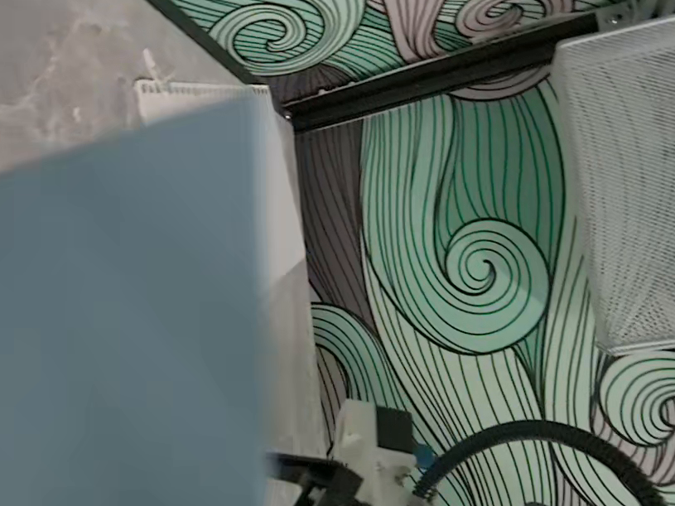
Can you estimate how far pixel (389,74) is from pixel (472,112)?
A: 21.4 cm B: 44.0 cm C: 10.4 cm
Answer: C: 10.4 cm
Which is nearer to the camera, would you say: pixel (132,7) or pixel (472,112)?
A: pixel (472,112) B: pixel (132,7)
Answer: B: pixel (132,7)
What's nearer the camera in this picture, pixel (389,74) or pixel (605,249)?
A: pixel (389,74) B: pixel (605,249)
Answer: B: pixel (605,249)
the depth at pixel (525,209)?
A: 63.1 cm B: 19.4 cm C: 113.7 cm D: 35.0 cm
Answer: A: 63.1 cm
From the camera, how far is pixel (514,330)?
A: 42.5 cm B: 92.5 cm C: 62.7 cm D: 136.4 cm
Answer: C: 62.7 cm
Tell me how far into the scene pixel (578,224) sits, measured from the camera.
A: 17.1 cm B: 9.0 cm C: 32.3 cm D: 61.3 cm
Answer: D: 61.3 cm
